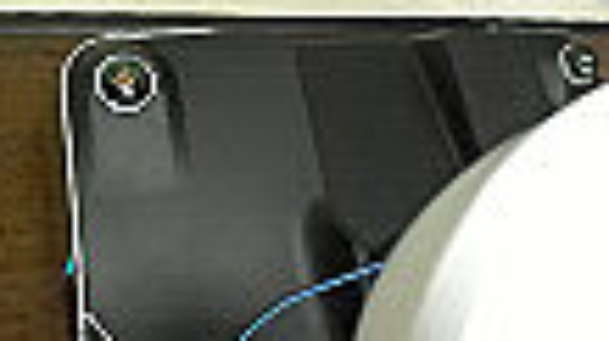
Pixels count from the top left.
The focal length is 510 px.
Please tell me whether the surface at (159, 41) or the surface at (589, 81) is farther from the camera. the surface at (589, 81)
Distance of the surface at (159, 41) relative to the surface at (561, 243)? 42.1 cm
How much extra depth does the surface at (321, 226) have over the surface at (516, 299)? 32.2 cm
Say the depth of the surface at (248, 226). 45.1 cm
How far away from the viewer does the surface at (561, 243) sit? 14.7 cm
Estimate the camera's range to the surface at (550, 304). 14.6 cm
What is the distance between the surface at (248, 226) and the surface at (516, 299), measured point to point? 32.6 cm
